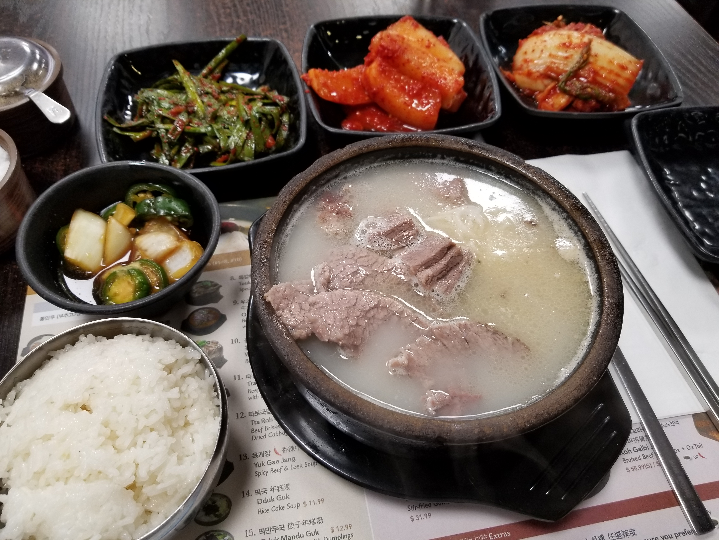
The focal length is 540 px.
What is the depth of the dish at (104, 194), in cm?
32.6
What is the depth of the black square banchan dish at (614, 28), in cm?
44.8
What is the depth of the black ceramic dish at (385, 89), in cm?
43.0
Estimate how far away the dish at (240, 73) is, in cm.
40.2
